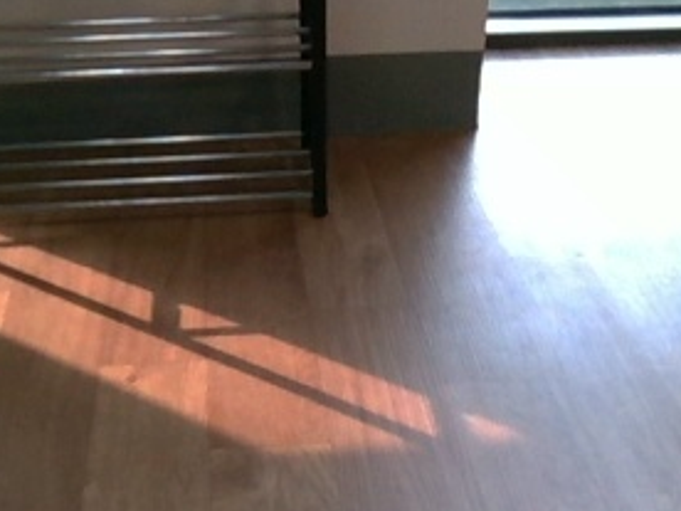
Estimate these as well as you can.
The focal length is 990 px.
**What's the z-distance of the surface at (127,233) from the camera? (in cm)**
117.0 cm.

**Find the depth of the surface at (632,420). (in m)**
0.881 m.

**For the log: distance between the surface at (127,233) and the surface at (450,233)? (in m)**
0.385 m.

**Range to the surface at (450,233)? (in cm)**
118.1 cm.

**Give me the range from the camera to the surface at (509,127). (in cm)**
145.3 cm.

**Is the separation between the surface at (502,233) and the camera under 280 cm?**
Yep.

